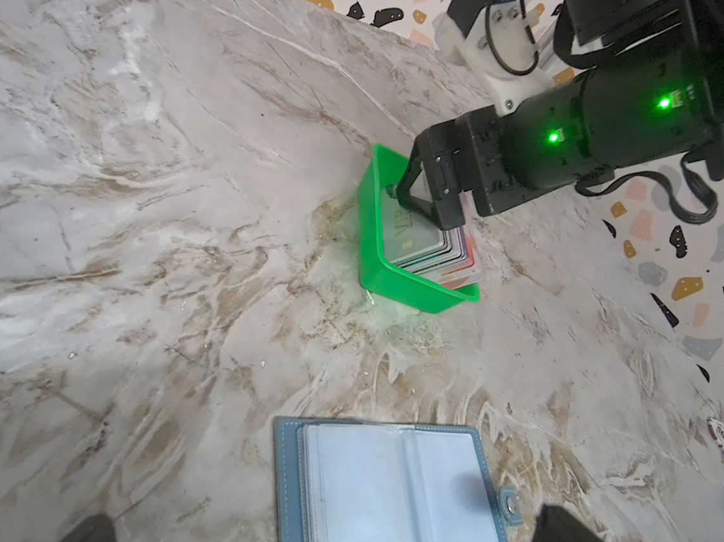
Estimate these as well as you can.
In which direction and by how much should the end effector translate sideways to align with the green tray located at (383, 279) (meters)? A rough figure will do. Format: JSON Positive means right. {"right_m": 0.05}
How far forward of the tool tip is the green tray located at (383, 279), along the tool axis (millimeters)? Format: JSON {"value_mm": 229}
